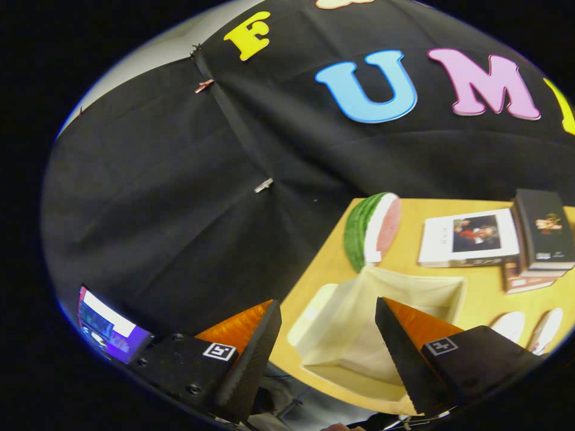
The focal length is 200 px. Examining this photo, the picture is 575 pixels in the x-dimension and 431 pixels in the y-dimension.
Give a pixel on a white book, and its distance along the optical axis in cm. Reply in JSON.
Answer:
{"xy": [469, 238], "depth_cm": 32.3}

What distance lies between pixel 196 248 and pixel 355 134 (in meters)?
0.835

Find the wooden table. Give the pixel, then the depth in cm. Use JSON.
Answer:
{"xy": [478, 287], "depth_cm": 25.7}

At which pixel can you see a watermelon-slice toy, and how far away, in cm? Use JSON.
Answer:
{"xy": [372, 230], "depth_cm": 47.6}

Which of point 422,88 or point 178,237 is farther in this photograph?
point 178,237

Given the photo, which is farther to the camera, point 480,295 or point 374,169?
point 374,169

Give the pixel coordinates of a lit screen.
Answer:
(107, 326)

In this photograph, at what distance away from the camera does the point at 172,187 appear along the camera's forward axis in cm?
70.5

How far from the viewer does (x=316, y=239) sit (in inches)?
43.60

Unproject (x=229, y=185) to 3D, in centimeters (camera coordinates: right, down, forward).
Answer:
(-27.2, -15.7, 86.7)

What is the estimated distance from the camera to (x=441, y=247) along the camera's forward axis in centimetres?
37.4

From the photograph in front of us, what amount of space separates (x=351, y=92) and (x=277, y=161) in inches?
20.07

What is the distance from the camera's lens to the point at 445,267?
13.96 inches

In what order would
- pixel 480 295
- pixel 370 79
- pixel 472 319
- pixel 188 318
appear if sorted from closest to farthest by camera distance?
pixel 472 319 → pixel 480 295 → pixel 370 79 → pixel 188 318

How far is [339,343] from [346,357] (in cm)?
6.5

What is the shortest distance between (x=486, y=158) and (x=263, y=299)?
4.029 feet

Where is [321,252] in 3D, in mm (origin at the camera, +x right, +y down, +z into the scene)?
(119, 150, 677)

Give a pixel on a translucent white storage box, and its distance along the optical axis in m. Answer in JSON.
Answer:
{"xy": [418, 290], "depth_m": 0.258}

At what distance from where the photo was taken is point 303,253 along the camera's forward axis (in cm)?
111.8

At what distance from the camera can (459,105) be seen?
34.4 centimetres

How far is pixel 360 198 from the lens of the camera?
32.49 inches

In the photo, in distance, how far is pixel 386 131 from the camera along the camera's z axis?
23.71 inches
